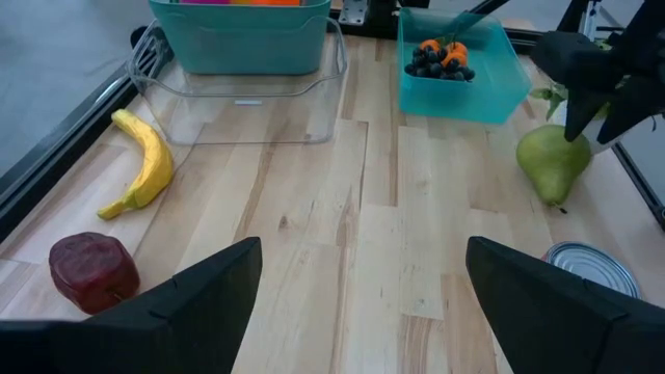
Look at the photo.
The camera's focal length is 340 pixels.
Input: distance from camera to pixel (104,168)?
Output: 0.416 metres
Input: Pixel (82,107) or pixel (120,266): which one is farther away from the camera?
Output: pixel (82,107)
Input: Is it pixel (527,128) or pixel (143,185) that's closer to the camera?
Output: pixel (143,185)
Input: What's the range from the camera to pixel (300,80)?
Output: 0.574 metres
Input: How far from the camera would you say pixel (181,312) is?
Output: 0.061 metres
